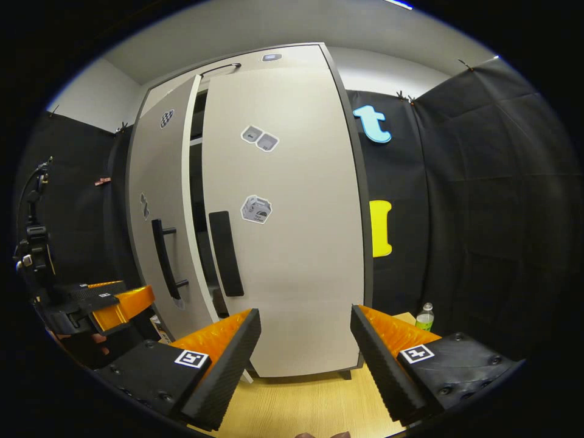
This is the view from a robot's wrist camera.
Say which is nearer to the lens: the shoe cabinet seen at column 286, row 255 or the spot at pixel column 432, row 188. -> the shoe cabinet seen at column 286, row 255
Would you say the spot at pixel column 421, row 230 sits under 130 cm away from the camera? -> yes
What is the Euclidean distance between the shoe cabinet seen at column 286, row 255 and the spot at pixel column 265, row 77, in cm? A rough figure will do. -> around 40 cm
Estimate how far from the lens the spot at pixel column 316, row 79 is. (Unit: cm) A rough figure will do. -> around 30 cm
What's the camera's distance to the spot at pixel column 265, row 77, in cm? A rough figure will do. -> around 30 cm
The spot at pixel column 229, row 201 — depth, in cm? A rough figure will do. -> around 32 cm
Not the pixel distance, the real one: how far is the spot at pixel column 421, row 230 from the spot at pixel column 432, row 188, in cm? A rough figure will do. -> around 28 cm
